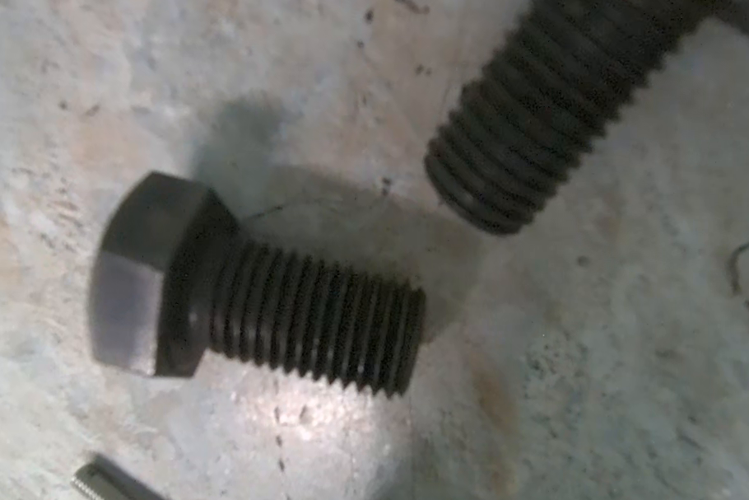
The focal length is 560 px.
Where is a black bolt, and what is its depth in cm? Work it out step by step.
Position in the image: (194, 289)
Edges: (96, 259), (420, 340)
Apparent span = √((420 − 96)² + (340 − 259)²) = 334 px
Real span ≈ 4.3 cm
Distance = focal length × real span ÷ apparent span = 560 × 4.3 ÷ 334 = 7.2 cm
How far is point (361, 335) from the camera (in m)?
0.072
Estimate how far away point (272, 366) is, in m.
0.075
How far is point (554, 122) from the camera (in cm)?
6.0
